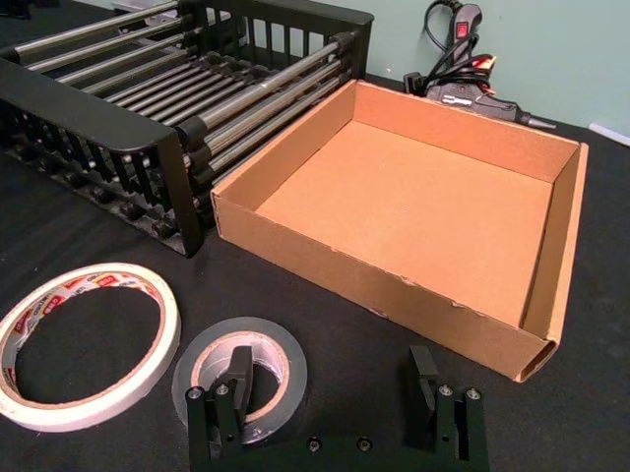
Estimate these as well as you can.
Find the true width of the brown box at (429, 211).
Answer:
That'd be about 8.0 inches.
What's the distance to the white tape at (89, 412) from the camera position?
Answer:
Its depth is about 6.7 inches.
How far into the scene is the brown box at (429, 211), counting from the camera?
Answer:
Depth: 11.4 inches.
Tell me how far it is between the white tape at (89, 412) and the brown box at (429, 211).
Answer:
Straight line: 9.5 inches.
